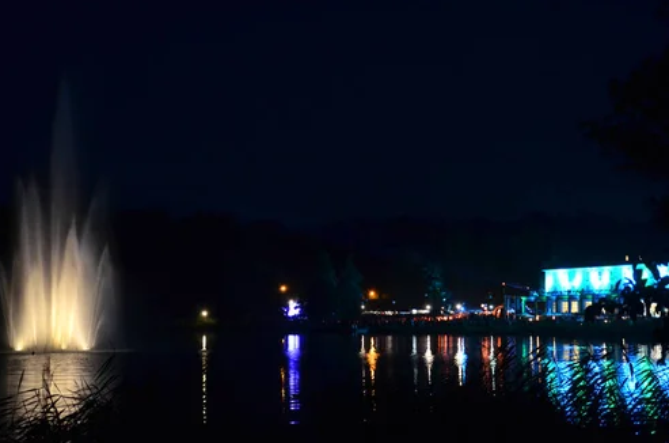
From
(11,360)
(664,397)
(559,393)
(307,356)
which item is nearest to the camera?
(664,397)

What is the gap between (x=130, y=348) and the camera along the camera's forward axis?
183ft

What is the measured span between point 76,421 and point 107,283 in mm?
39691

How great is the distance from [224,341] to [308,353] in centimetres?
1834

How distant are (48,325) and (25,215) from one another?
19.5 feet

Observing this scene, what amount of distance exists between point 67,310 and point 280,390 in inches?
979

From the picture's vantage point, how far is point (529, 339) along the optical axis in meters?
76.6

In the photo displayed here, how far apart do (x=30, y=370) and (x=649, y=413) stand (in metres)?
28.6

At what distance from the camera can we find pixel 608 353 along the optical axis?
15.9 m

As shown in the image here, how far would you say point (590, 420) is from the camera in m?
15.2

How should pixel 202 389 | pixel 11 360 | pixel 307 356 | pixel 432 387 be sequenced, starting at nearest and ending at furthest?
pixel 432 387 → pixel 202 389 → pixel 11 360 → pixel 307 356

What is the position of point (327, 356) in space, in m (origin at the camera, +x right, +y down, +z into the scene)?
(-0.36, 7.12, 51.18)

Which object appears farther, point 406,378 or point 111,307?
point 111,307

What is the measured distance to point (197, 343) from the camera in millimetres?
67828

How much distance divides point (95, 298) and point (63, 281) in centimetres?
297

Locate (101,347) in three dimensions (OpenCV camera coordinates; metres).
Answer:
(-12.77, 6.86, 52.85)

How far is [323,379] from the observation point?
1341 inches

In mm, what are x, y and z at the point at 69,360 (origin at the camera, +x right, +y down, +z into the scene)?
(-11524, 6056, 42042)

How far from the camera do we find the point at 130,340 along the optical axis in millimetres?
66873

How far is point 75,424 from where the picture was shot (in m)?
15.0

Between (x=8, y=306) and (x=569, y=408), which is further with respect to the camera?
(x=8, y=306)

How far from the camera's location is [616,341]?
66.3 meters

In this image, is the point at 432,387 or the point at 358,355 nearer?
the point at 432,387
